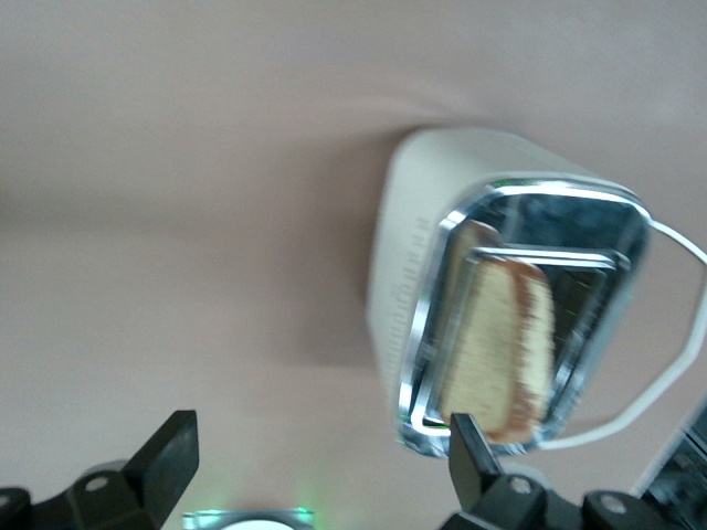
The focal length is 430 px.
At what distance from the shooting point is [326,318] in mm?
497

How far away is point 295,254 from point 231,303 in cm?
9.3

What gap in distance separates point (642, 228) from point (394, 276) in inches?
7.02

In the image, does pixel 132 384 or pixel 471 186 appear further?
pixel 132 384

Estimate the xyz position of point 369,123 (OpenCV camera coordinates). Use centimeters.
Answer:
(1.2, -13.4, 39.8)

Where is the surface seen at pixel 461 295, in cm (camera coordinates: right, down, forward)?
(7.0, 1.9, 28.5)

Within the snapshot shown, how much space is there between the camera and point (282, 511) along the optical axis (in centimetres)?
66.1

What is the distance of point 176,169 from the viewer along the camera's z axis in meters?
0.396

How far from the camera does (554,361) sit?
0.339m

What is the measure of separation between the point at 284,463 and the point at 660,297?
1.815ft

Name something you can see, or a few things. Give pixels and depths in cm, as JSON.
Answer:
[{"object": "cream-beige chrome-topped toaster", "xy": [442, 221], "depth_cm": 26.6}, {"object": "light-brown bread slice", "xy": [499, 353], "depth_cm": 25.1}]

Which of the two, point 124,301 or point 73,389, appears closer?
point 124,301

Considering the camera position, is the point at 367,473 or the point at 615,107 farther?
the point at 367,473

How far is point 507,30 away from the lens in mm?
374

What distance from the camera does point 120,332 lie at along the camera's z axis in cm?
47.2

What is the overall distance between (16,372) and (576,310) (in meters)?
0.579

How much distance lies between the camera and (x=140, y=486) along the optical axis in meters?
0.112

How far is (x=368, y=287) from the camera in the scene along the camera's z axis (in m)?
0.481
